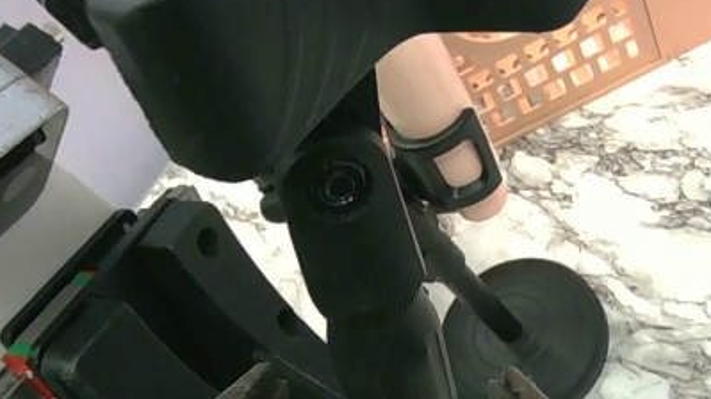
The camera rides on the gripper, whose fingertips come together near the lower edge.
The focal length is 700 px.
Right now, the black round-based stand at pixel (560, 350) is 294 mm from the gripper tips.
